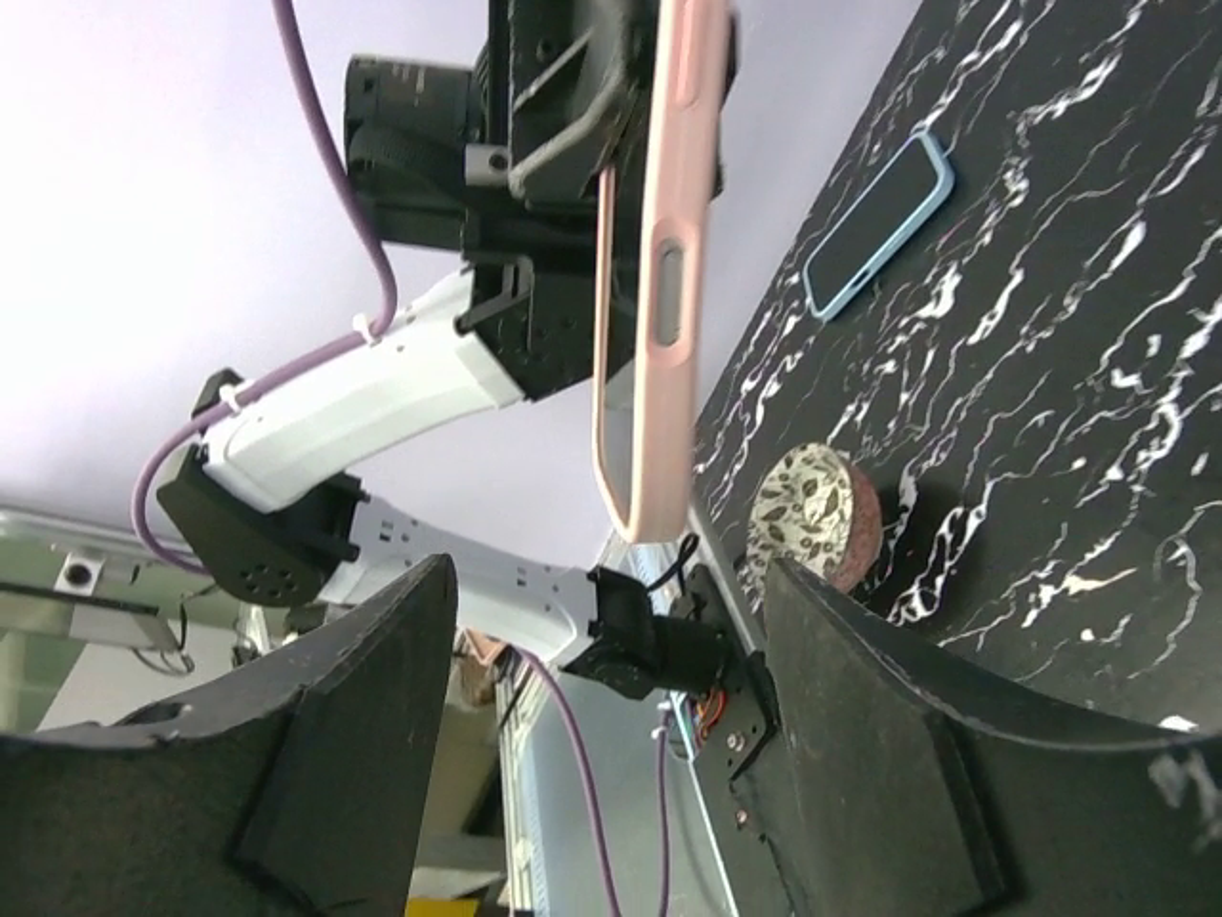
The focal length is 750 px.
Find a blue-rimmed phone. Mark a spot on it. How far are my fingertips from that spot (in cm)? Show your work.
Where the fingertips would meet: at (609, 564), depth ≈ 14.9 cm
Blue-rimmed phone: at (879, 228), depth ≈ 59.0 cm
Forward = object depth − fingertip depth = 59.0 − 14.9 = 44.1 cm
Right of the fingertips ≈ 20.8 cm
Down from the fingertips ≈ -20.8 cm
Total distance = √(forward² + right² + down²) = √(44.1² + 20.8² + (-20.8)²) = 53.0 cm
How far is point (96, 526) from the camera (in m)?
0.819
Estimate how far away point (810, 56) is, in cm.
67.5
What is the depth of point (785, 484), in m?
0.561
